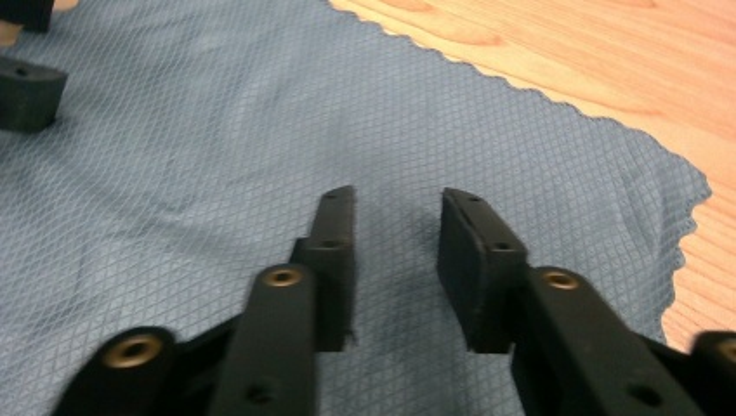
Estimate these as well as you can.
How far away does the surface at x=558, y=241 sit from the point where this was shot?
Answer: 4.5 in
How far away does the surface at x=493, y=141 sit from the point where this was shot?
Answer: 5.2 in
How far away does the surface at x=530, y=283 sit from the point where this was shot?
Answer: 2.7 in
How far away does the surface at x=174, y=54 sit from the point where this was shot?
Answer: 5.8 in
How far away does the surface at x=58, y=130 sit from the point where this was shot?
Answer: 5.1 in
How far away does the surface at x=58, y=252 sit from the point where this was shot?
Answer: 4.3 in
